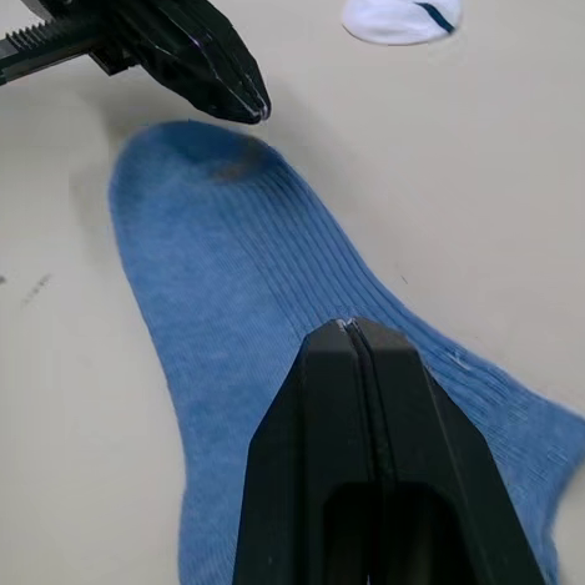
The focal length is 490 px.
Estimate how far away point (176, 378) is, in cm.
14.2
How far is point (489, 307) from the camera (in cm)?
15.9
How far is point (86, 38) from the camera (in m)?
0.186
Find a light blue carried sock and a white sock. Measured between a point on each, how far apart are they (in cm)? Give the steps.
Light blue carried sock: pixel (240, 263), depth ≈ 16.6 cm
White sock: pixel (381, 14), depth ≈ 31.5 cm
Gap across the image ≈ 18.5 cm
Depth gap = 31.5 − 16.6 = 14.9 cm
Total distance = √(gap across the image² + depth gap²) = √(18.5² + 14.9²) = 23.8 cm
